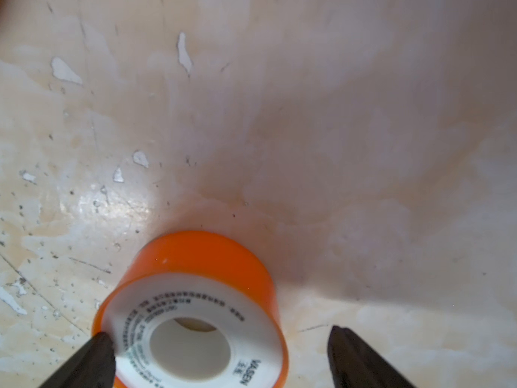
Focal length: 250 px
Question: Which way and how far, horizontally and vertically, to line the fingers up with the orange-rimmed white-faced spool at pixel column 187, row 315?
Answer: left: 0.5 in, then up: 0.6 in

Question: What distance separates the orange-rimmed white-faced spool at pixel column 187, row 315 from the camera?
Answer: ~3.5 in

